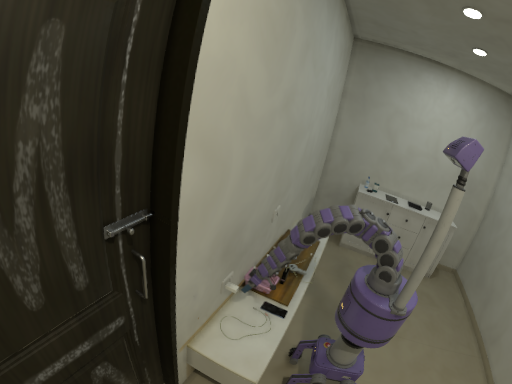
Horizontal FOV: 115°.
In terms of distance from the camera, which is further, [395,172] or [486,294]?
[395,172]

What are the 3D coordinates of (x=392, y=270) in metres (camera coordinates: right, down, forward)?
(0.562, 0.323, 0.918)

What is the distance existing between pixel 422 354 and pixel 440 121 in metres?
2.68

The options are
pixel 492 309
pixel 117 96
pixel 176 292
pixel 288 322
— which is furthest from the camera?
pixel 492 309

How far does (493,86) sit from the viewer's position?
2.09 metres

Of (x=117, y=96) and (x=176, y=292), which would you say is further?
(x=176, y=292)

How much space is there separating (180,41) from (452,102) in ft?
11.05

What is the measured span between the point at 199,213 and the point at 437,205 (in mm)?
3314

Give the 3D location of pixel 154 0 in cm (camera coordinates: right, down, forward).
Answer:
(-24.6, -46.4, 46.5)

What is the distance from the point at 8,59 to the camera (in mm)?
243

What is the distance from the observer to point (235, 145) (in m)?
0.94

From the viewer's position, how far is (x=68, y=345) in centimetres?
52.0

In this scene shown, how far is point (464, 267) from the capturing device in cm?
266.8

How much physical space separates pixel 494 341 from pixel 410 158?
95.66 inches

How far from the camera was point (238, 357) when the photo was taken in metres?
1.11

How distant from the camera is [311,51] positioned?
1.38 metres

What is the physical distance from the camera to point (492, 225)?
2269 millimetres

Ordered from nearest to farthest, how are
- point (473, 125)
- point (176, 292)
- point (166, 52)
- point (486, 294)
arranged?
1. point (166, 52)
2. point (176, 292)
3. point (486, 294)
4. point (473, 125)

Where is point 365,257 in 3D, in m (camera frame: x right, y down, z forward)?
(1.423, 0.851, 3.049)

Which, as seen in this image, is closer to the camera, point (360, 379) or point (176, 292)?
point (176, 292)

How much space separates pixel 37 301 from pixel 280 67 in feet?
4.01

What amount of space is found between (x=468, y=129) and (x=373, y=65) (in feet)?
4.96

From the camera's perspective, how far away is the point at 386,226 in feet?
3.24
